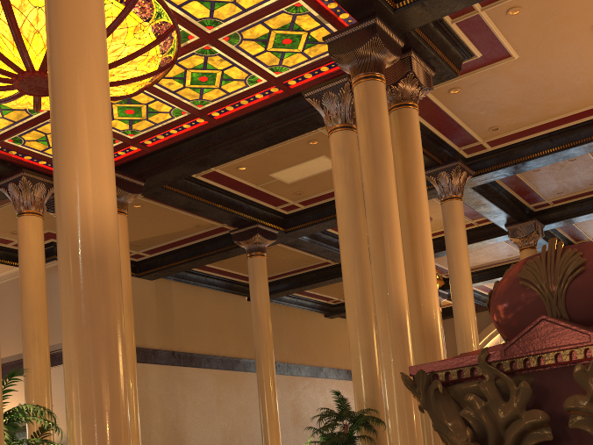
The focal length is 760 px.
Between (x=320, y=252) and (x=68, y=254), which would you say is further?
(x=320, y=252)

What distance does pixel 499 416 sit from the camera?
1.06 m

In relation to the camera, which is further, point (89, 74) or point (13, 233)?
point (13, 233)

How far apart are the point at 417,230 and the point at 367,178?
95 cm

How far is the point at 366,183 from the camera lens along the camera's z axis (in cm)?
824

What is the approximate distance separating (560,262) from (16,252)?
50.9 ft

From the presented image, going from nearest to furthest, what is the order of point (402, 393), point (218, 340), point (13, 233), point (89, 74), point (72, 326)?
point (72, 326)
point (89, 74)
point (402, 393)
point (13, 233)
point (218, 340)

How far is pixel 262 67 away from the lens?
9832 millimetres

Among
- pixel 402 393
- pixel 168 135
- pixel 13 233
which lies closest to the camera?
pixel 402 393

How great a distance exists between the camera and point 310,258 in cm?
1799

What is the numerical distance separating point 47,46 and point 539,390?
14.9 feet

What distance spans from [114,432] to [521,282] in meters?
3.51

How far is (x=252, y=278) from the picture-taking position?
562 inches

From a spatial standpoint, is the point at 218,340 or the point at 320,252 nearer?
the point at 320,252

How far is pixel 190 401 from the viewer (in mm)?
17364

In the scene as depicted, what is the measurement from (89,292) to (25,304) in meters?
7.09

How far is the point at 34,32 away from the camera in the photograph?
8.00 metres

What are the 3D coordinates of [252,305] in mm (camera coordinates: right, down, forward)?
(-812, 1529, 14152)

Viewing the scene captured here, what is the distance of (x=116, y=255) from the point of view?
4.64 metres

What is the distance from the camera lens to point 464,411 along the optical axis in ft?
3.65

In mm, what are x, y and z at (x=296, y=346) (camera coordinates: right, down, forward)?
(21, 3478, 21533)

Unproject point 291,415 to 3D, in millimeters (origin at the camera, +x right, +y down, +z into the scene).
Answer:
(-113, 5234, 20450)

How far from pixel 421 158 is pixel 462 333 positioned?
376 centimetres
